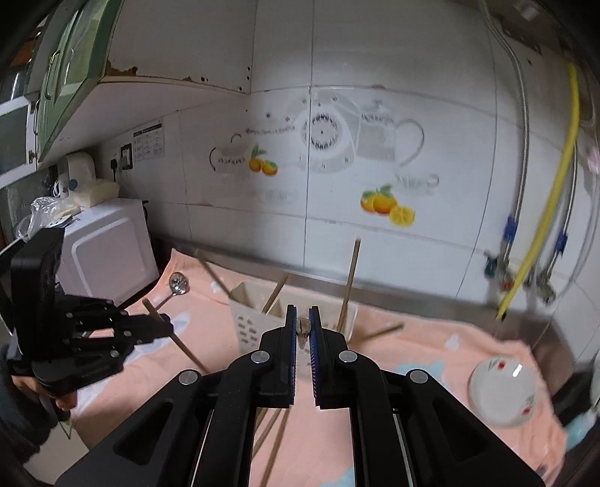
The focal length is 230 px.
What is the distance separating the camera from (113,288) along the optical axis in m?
0.447

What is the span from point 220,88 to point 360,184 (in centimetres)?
29.2

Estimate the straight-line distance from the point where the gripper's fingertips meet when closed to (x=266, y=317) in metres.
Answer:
0.198

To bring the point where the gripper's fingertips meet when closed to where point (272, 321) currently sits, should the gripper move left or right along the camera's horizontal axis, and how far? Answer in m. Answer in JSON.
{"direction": "left", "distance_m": 0.038}

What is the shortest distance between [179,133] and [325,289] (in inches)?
19.85

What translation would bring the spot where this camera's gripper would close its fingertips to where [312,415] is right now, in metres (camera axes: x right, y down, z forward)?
(0.019, 0.218, 0.173)

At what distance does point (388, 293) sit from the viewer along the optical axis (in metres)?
0.414

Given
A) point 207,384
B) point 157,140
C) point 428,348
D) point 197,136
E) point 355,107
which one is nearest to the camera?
point 207,384

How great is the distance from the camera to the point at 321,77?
12.23 inches

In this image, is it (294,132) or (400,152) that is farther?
(294,132)

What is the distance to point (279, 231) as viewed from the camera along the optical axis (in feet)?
1.559

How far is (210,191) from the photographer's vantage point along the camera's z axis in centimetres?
49.6

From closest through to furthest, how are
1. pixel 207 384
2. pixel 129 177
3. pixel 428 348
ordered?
1. pixel 207 384
2. pixel 428 348
3. pixel 129 177

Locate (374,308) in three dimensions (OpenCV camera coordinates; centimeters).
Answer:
(14.8, 10.5, 43.1)

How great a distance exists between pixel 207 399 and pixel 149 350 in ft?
1.488

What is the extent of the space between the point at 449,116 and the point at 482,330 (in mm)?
417

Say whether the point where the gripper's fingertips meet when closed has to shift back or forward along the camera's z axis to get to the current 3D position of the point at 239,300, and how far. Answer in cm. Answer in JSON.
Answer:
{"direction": "forward", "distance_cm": 24.3}

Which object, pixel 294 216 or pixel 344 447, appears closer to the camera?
pixel 344 447

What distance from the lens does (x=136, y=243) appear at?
0.501 metres

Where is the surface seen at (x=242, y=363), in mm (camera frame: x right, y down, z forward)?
(-20, 38, 74)

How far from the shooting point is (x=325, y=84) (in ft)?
1.033

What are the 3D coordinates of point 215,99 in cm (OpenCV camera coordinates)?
(-18.1, -33.5, 39.0)

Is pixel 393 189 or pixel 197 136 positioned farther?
pixel 197 136

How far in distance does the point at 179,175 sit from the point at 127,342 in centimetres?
48.6

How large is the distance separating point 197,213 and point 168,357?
35.1 cm

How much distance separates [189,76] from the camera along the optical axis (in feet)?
0.736

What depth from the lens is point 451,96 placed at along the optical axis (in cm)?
24.5
